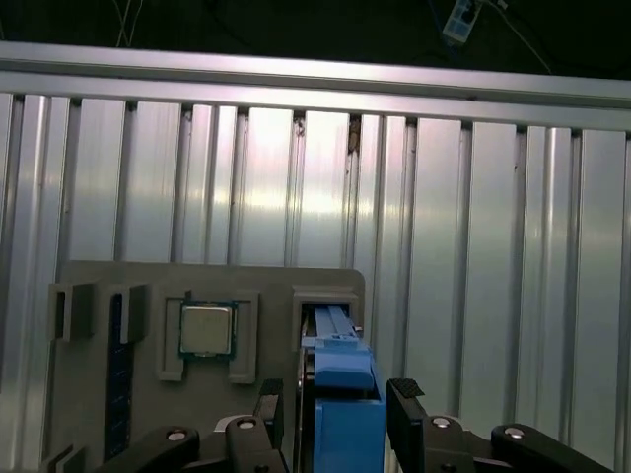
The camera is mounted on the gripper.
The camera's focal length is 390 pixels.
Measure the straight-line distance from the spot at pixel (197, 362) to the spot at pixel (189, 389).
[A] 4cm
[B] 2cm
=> [B]
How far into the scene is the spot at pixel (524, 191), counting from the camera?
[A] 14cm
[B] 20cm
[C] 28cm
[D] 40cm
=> [C]
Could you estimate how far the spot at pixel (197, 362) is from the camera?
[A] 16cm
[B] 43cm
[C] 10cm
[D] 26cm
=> [D]
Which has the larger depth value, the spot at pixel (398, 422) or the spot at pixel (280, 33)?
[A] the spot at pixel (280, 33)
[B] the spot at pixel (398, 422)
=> [A]
